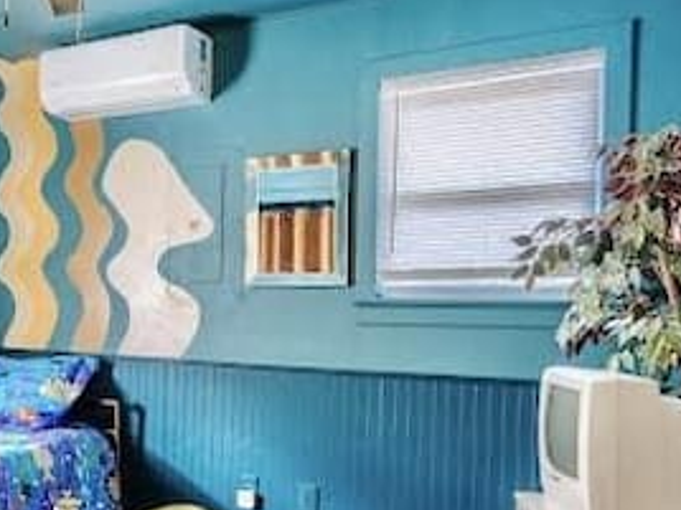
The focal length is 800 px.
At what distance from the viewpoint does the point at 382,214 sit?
3372 millimetres

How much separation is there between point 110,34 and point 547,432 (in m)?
2.65

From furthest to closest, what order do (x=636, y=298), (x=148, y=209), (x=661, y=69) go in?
(x=148, y=209) → (x=661, y=69) → (x=636, y=298)

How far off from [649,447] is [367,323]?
154 centimetres

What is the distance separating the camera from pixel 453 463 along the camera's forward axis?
316 centimetres

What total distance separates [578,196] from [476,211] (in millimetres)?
351

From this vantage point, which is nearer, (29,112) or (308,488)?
(308,488)

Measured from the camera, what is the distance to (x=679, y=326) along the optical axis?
234cm

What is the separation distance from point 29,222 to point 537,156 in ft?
7.96

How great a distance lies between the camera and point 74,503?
10.3ft

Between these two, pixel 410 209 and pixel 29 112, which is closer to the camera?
pixel 410 209

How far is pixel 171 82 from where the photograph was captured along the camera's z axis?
3434mm

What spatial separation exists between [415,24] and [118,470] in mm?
2291

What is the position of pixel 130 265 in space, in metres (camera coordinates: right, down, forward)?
(-1.01, 0.05, 3.74)

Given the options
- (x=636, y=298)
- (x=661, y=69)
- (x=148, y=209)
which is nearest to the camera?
(x=636, y=298)

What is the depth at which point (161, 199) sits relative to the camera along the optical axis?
370cm

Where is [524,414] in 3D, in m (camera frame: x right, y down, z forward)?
(0.64, 0.59, 3.10)

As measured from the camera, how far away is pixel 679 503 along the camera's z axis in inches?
76.8

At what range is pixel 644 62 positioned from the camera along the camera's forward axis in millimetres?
3090

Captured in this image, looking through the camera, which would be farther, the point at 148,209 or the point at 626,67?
the point at 148,209

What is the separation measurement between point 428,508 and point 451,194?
48.3 inches

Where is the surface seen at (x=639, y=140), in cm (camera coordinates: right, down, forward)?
(83, -32, 259)

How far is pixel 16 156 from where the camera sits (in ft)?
13.1
